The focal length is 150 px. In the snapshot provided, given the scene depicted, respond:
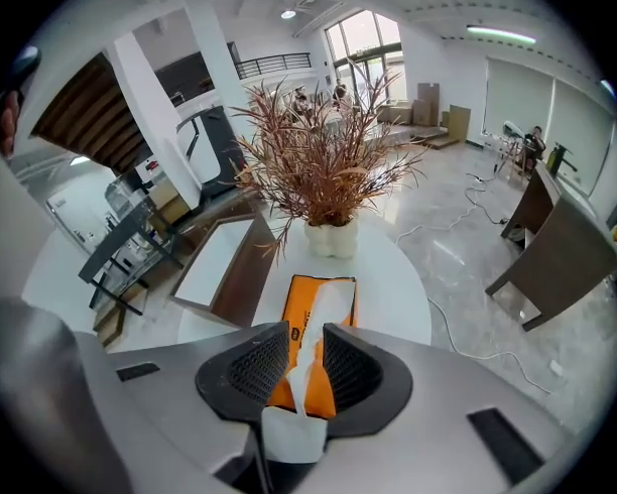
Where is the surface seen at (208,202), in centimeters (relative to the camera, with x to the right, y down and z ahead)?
(-135.5, -61.4, 179.4)

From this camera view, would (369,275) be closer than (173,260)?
Yes

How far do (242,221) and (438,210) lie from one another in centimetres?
171.8

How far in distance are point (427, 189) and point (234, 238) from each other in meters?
2.06

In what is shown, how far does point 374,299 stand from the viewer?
0.744 ft

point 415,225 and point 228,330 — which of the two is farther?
point 415,225

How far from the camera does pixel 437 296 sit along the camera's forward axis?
29.83 inches

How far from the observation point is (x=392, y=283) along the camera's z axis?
0.24 m

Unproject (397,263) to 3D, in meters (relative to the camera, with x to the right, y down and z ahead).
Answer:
(0.166, 0.030, 0.258)

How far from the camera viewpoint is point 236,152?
5.281 feet

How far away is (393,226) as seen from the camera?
1213 mm

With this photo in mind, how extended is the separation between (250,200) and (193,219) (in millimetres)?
760

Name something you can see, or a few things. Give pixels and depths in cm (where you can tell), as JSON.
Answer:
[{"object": "white tissue", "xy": [327, 298]}, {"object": "orange holder", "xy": [296, 298]}, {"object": "round white counter", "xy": [395, 282], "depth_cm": 23.6}]

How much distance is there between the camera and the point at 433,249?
3.152 ft

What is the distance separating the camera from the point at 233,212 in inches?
64.72

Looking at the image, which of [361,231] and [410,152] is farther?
[410,152]

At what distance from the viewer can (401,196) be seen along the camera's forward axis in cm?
146.5

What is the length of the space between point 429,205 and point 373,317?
165.6cm
